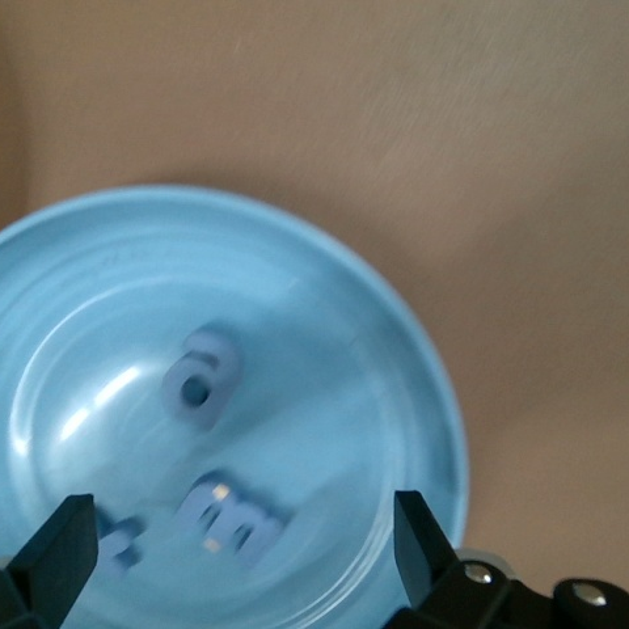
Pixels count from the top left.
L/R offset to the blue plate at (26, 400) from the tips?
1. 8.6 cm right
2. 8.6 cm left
2
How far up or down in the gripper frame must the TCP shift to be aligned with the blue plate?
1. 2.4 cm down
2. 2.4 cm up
2
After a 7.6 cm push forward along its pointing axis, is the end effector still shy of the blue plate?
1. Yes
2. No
2
